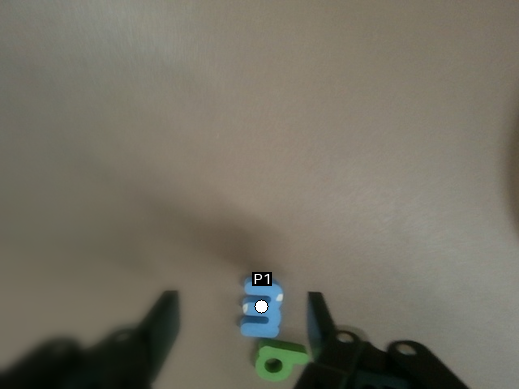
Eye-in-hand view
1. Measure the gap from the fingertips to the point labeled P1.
Distance is 2.9 cm.
